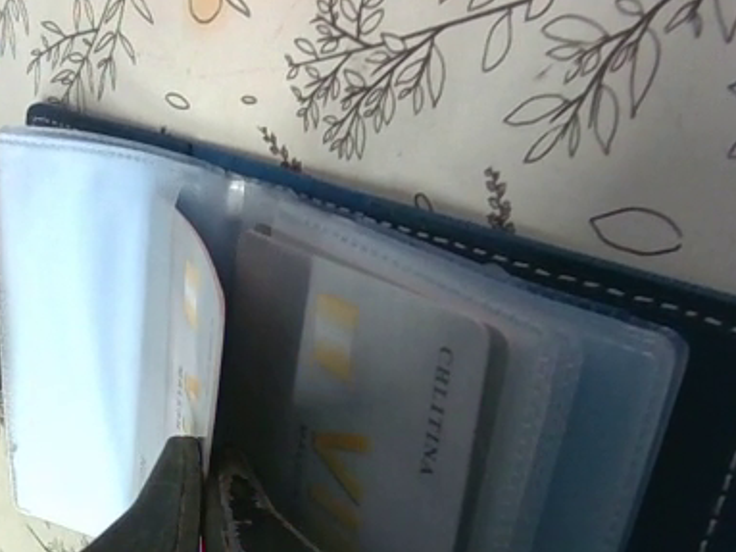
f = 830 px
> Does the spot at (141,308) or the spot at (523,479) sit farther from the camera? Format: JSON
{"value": "spot at (141,308)"}
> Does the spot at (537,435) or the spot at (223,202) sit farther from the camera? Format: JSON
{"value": "spot at (223,202)"}
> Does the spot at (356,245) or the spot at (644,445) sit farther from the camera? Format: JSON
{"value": "spot at (356,245)"}
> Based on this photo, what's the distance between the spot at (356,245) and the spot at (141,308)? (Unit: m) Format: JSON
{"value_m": 0.05}
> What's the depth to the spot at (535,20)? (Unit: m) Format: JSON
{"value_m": 0.11}
